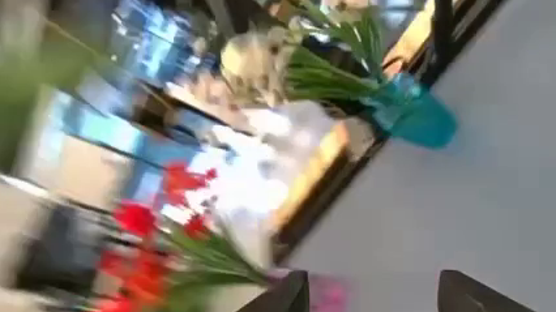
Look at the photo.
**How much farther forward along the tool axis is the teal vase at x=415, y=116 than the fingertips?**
0.432 m

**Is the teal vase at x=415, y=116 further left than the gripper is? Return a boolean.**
false

